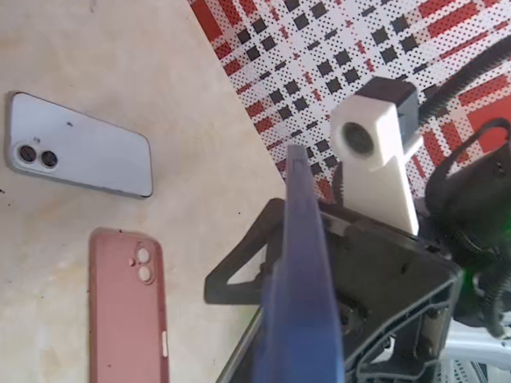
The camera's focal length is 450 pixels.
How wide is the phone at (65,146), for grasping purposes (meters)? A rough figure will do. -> I'd put it at 0.07 meters.
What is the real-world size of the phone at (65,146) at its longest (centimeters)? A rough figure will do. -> 14 centimeters, roughly.
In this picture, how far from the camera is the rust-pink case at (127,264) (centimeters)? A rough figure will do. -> Approximately 43 centimeters.
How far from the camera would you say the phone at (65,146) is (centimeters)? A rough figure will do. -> It's 41 centimeters away.
